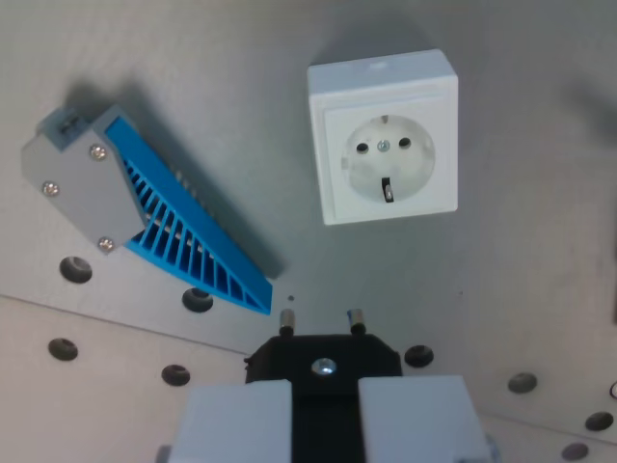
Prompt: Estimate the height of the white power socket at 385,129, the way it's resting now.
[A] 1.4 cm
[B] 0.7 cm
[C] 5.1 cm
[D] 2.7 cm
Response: C

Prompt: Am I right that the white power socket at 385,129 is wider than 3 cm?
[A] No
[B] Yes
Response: B

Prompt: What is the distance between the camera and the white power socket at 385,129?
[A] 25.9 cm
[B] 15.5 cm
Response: A

